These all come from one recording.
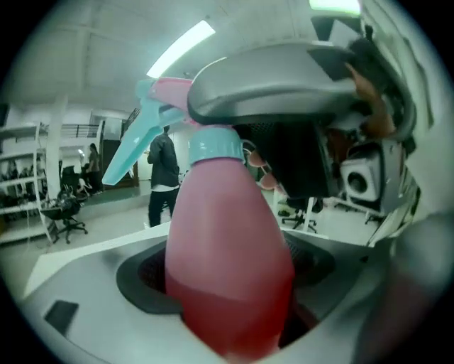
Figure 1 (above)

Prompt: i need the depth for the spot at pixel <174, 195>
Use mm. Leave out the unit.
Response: 1241

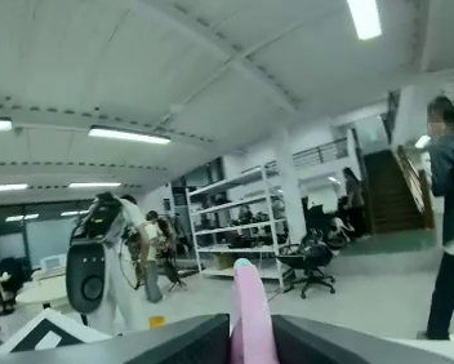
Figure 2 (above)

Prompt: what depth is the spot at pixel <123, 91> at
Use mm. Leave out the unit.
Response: 2417

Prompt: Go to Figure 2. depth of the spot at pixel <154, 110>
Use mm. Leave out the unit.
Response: 2987

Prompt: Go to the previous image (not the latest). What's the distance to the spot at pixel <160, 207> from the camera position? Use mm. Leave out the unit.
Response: 1164

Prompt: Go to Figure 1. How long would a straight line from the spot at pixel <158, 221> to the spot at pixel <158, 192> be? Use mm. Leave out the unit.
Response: 382

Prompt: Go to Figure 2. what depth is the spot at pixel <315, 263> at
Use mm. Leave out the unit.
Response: 2352

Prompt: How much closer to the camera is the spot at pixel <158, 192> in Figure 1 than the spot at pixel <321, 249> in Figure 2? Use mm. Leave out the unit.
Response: 1238

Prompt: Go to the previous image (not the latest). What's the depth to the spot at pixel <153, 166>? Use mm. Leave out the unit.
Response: 1048

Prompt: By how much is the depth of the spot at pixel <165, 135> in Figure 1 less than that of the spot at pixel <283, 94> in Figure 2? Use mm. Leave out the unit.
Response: 1853

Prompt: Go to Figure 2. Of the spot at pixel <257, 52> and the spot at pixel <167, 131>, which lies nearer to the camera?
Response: spot at pixel <257, 52>

